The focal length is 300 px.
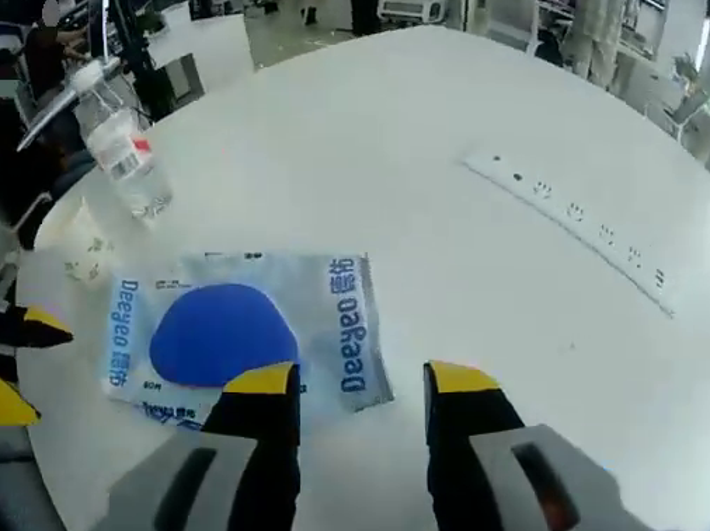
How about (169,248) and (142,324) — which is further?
(169,248)

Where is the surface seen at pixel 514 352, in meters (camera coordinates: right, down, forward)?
(0.104, 0.059, 0.169)

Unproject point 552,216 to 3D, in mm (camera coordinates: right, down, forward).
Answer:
(183, -42, 229)

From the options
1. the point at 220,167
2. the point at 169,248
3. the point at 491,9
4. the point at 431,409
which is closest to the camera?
the point at 431,409

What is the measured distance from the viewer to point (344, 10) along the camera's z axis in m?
2.733

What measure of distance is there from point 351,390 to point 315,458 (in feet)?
0.161

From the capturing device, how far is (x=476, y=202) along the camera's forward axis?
242 millimetres

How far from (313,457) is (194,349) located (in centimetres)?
10.1

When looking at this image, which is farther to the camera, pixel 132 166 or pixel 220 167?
pixel 220 167

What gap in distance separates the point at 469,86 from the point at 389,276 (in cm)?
37.3

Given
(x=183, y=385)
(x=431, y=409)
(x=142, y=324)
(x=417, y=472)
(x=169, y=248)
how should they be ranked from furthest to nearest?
(x=169, y=248)
(x=142, y=324)
(x=183, y=385)
(x=417, y=472)
(x=431, y=409)

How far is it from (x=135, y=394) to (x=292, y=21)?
521.1cm

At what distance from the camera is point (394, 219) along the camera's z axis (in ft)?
0.774

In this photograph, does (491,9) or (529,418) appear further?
(491,9)

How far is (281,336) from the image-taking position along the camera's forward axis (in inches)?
6.75

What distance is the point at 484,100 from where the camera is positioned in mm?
353

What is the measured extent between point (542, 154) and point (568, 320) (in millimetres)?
210

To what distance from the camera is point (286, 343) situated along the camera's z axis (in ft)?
0.554

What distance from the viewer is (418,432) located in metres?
0.149

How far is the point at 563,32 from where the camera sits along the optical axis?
1367 millimetres

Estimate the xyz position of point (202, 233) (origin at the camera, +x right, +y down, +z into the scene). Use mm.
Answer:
(-136, -27, 239)

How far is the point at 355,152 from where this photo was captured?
288 millimetres

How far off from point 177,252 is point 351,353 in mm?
178
